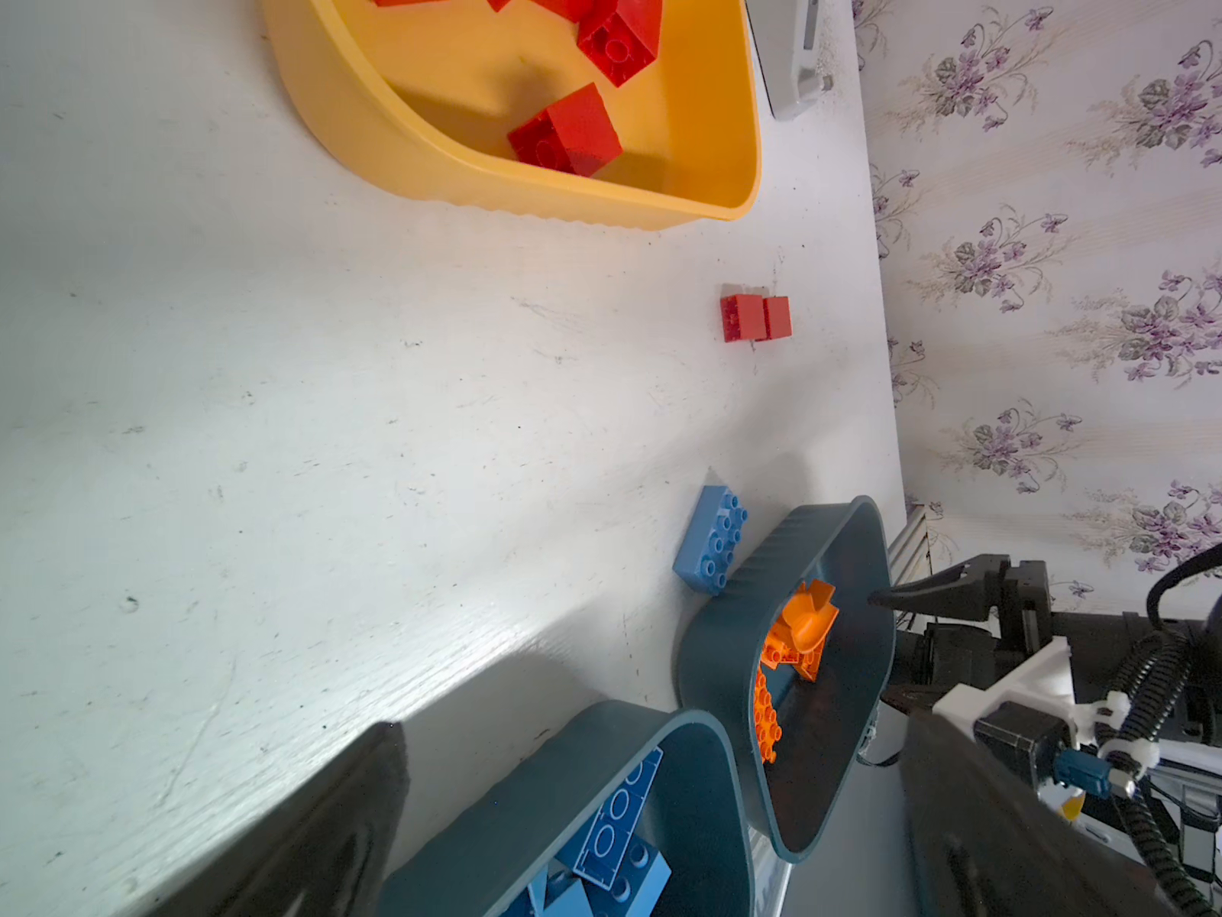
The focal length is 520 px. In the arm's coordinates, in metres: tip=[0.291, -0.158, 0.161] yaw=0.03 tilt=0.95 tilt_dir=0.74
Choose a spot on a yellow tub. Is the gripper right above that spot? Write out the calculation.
Yellow tub: pixel (413, 84)
Where the gripper would land: (364, 621)
Error right in the picture ≈ 0.006 m
Error up in the picture ≈ 0.207 m
Picture right, in the arm's axes = (cos(yaw), sin(yaw)) = (cos(0.03), sin(0.03)) = (1.000, 0.030)
Picture up, in the arm's axes = (-sin(yaw), cos(yaw)) = (-0.030, 1.000)
Move = error right × picture right + error up × picture up = 0.006 × (1.000, 0.030) + 0.207 × (-0.030, 1.000) = (0.000, 0.207) m
Target = tip + move = (0.291, -0.158) + (0.000, 0.207) = (0.291, 0.049) m
Length of the move = √(0.000² + 0.207²) = 0.207 m
Lined up (within 0.02 m)? 0.207 ≥ 0.02, so no
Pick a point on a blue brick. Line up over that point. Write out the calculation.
Blue brick: pixel (713, 533)
Where the gripper would land: (364, 621)
Error right in the picture ≈ 0.207 m
Error up in the picture ≈ 0.025 m
Picture right, in the arm's axes = (cos(yaw), sin(yaw)) = (cos(0.03), sin(0.03)) = (1.000, 0.030)
Picture up, in the arm's axes = (-sin(yaw), cos(yaw)) = (-0.030, 1.000)
Move = error right × picture right + error up × picture up = 0.207 × (1.000, 0.030) + 0.025 × (-0.030, 1.000) = (0.206, 0.031) m
Target = tip + move = (0.291, -0.158) + (0.206, 0.031) = (0.497, -0.127) m
Length of the move = √(0.206² + 0.031²) = 0.208 m
Lined up already (within 0.02 m)? 0.208 ≥ 0.02, so no
